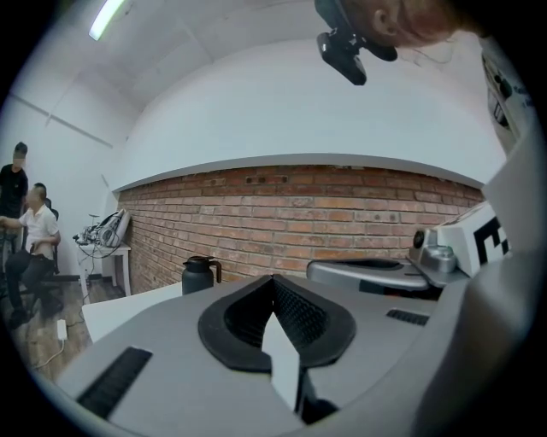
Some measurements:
What's the range from the camera to the spot at column 359, row 201?
1) 17.5 cm
2) 52.8 cm
3) 10.1 cm
4) 30.4 cm
2)
Identify the one closer to the camera: the spot at column 317, row 254 or the spot at column 214, row 241.
1) the spot at column 214, row 241
2) the spot at column 317, row 254
2)
Estimate depth: the spot at column 172, row 259.
1) 128.7 cm
2) 222.0 cm
3) 74.6 cm
4) 382.9 cm
3)
